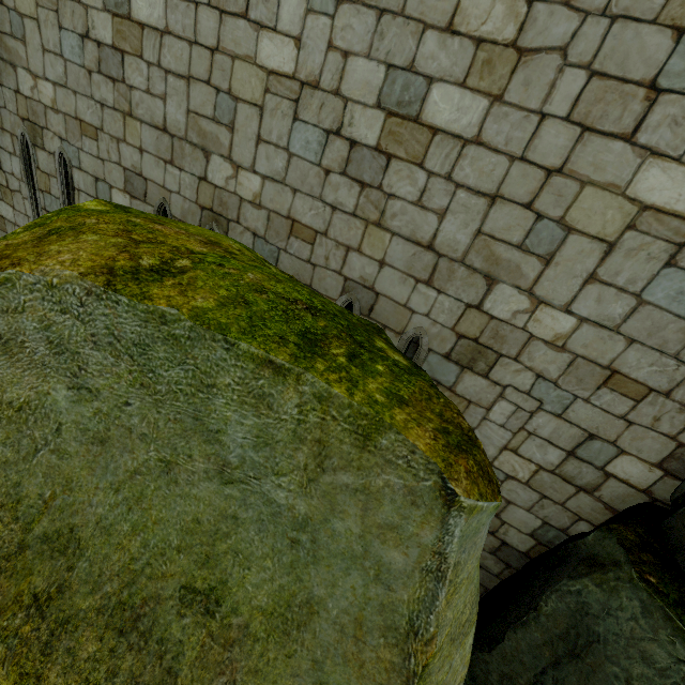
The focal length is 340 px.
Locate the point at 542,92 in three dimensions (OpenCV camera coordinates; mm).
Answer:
(1682, -2106, 2887)

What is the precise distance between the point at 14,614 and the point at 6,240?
7.40ft

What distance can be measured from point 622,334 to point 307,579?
3.50 meters

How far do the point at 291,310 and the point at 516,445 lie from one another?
3544mm

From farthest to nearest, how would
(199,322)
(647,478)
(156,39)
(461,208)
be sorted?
(156,39), (647,478), (461,208), (199,322)

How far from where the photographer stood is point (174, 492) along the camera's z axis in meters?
1.82

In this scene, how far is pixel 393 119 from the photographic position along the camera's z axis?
3426mm

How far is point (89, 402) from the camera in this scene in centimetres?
184

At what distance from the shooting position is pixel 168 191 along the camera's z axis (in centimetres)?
498

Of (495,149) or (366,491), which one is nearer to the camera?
(366,491)

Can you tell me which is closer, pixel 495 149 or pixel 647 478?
pixel 495 149

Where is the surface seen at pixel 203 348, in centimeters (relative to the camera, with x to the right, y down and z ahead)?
(-71, 3, 174)

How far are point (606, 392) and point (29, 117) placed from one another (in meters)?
9.15

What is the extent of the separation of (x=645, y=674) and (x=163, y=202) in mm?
6973

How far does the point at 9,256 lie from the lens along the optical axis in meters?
1.88

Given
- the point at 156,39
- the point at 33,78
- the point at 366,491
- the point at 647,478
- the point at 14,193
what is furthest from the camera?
the point at 14,193

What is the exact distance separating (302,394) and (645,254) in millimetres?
3295

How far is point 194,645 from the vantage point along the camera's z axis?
1.73 metres

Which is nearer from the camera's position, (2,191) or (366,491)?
(366,491)

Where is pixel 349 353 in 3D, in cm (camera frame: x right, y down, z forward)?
(4, 6, 194)

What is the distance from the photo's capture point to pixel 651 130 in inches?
106

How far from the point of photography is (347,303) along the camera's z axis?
4469 mm

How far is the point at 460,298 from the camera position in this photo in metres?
3.80
